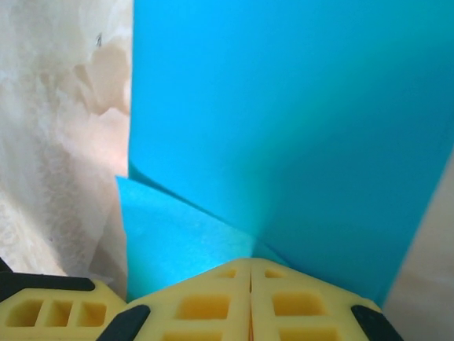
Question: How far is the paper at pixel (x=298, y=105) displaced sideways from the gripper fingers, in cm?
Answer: 1.0 centimeters to the right

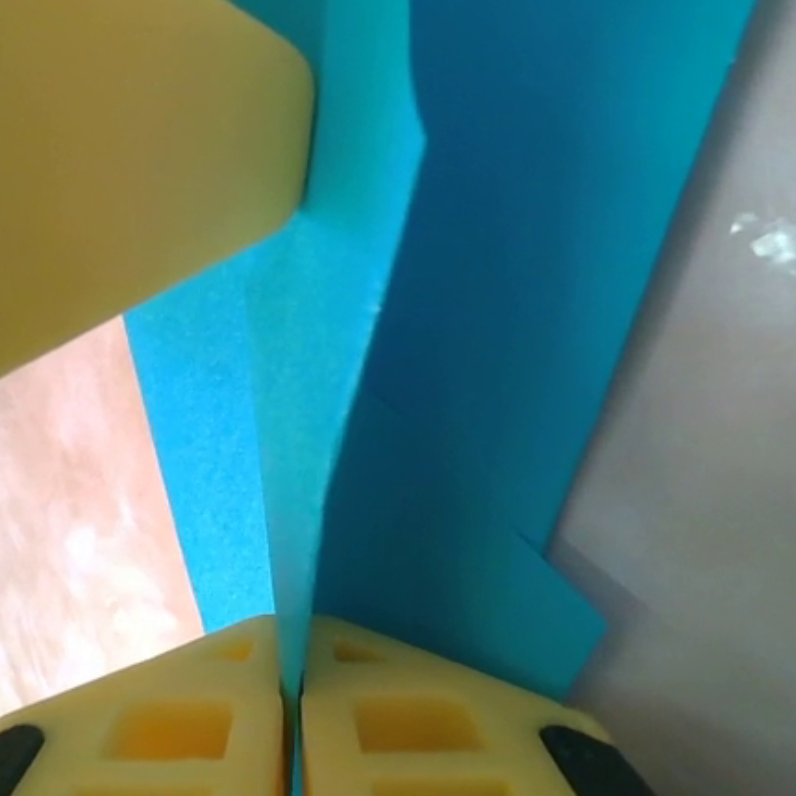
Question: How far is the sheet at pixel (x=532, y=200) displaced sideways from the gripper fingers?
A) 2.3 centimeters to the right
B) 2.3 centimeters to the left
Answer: A

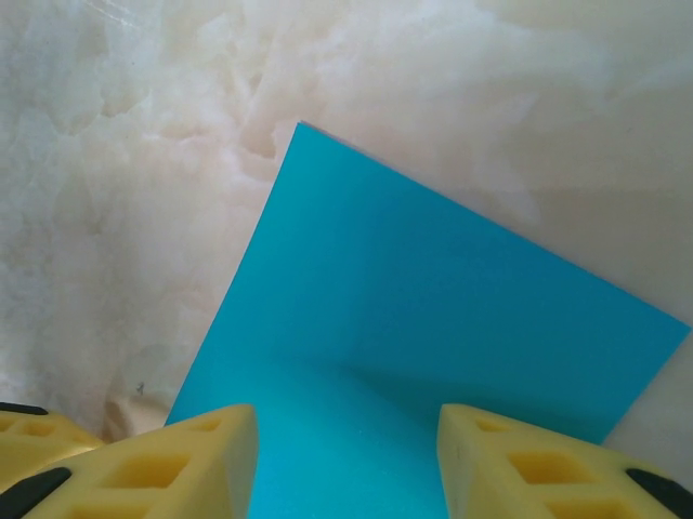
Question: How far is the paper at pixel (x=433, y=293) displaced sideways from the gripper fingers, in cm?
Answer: 1.9 centimeters to the right

